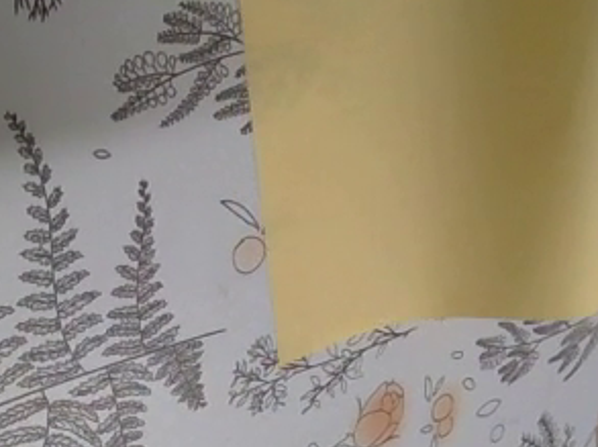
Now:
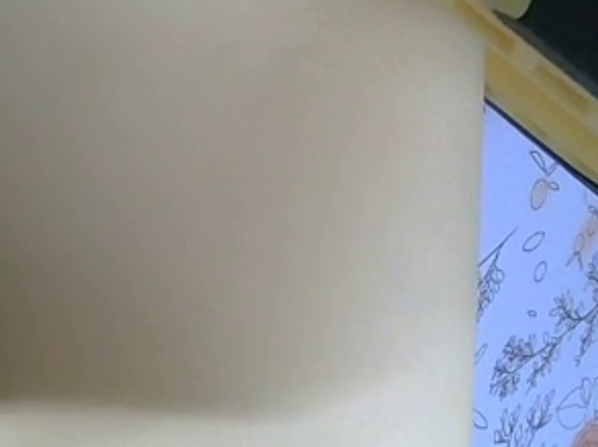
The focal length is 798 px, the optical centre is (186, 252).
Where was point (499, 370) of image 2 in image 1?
out of view
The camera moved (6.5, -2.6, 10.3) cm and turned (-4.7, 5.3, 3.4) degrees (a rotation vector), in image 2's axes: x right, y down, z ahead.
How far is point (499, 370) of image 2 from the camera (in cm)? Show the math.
Match in image 1: out of view, so can't triangulate
Depth ≈ 20.3 cm
